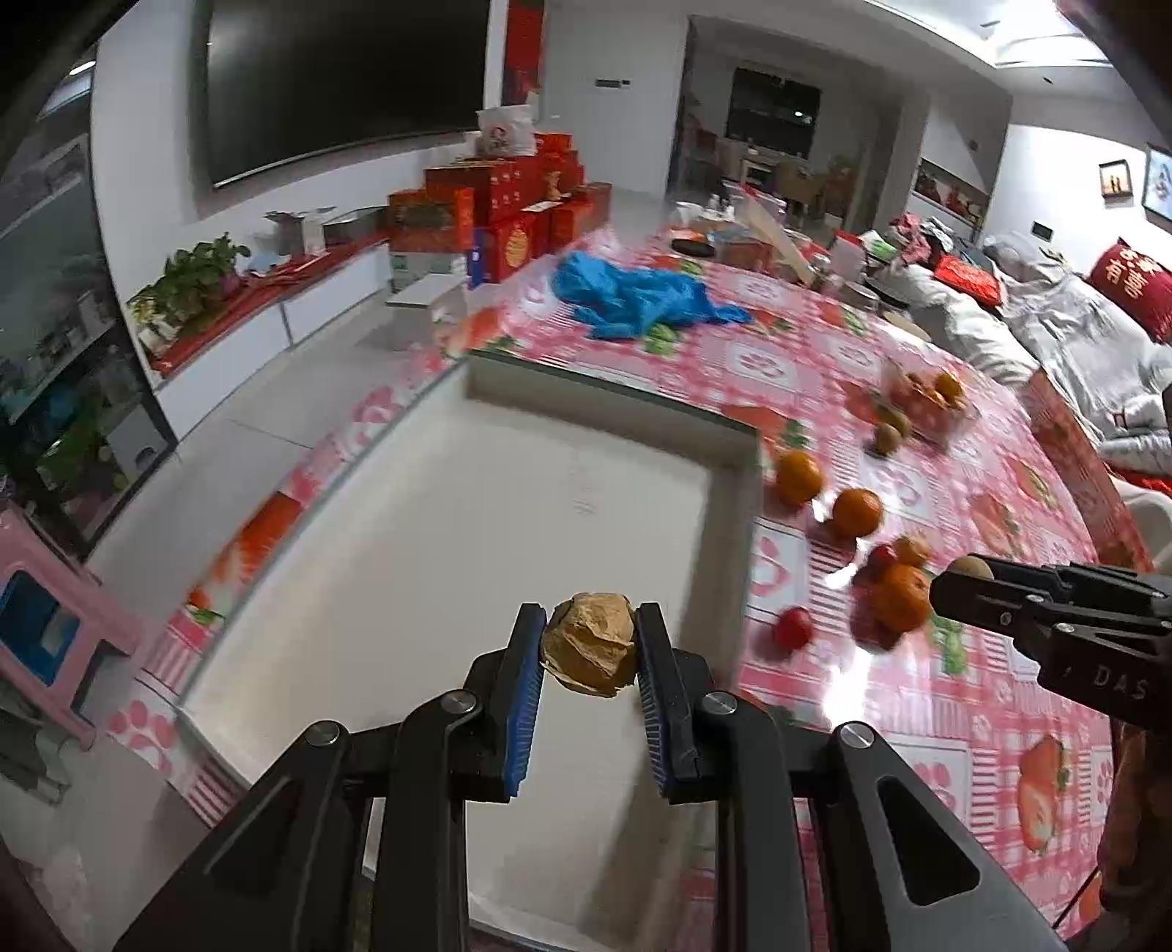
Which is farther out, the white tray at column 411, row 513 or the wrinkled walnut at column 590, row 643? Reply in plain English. Between the white tray at column 411, row 513 and the wrinkled walnut at column 590, row 643, the object deeper in the scene is the white tray.
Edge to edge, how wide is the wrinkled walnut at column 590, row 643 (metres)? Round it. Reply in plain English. The wrinkled walnut at column 590, row 643 is approximately 0.02 m in width.
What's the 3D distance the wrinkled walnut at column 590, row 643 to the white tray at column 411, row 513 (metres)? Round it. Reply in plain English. Measured point to point, the wrinkled walnut at column 590, row 643 and the white tray at column 411, row 513 are 0.18 m apart.
